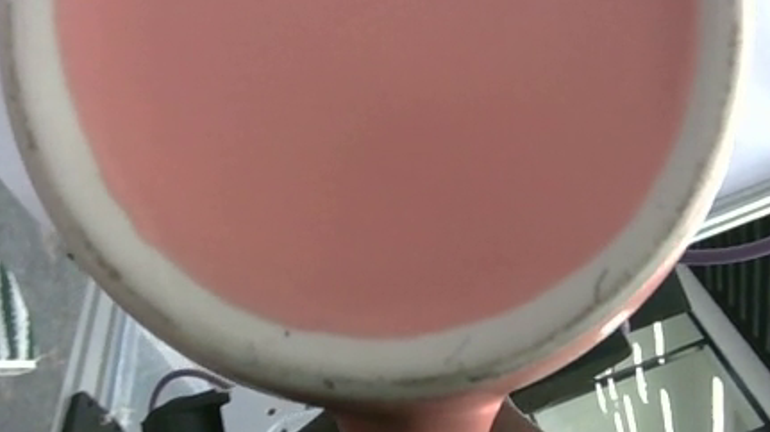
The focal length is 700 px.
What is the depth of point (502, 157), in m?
0.062
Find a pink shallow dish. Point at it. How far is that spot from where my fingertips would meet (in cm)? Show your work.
Where the fingertips would meet: pixel (423, 365), depth ≈ 14.9 cm
Pink shallow dish: pixel (368, 113), depth ≈ 6.3 cm
Ahead = object depth − fingertip depth = 6.3 − 14.9 = -8.6 cm
Right of the fingertips ≈ -0.4 cm
Down from the fingertips ≈ -3.3 cm
Total distance = √(ahead² + right² + down²) = √((-8.6)² + (-0.4)² + (-3.3)²) = 9.2 cm
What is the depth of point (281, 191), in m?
0.062
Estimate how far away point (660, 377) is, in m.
4.323
